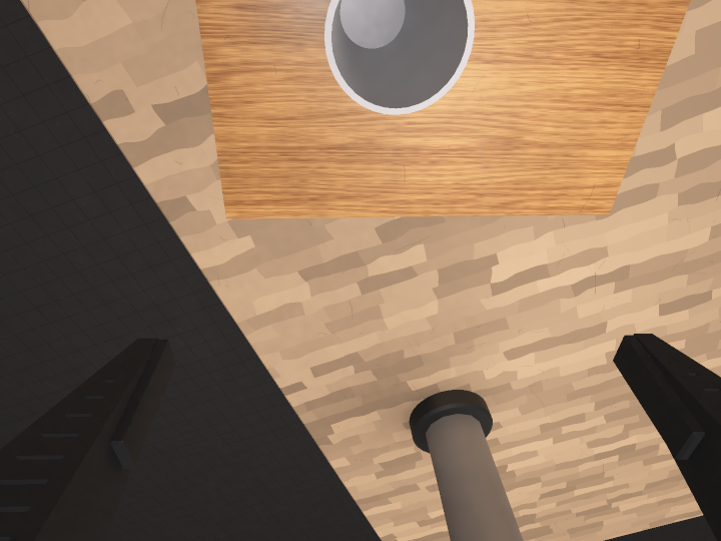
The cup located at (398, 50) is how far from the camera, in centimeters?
27.9

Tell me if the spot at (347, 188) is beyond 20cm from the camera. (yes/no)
Yes.

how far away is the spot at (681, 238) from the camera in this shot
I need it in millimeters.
414

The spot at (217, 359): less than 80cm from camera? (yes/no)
No.

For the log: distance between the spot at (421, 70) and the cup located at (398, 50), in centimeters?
4.7

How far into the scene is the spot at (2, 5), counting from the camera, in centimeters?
77.4

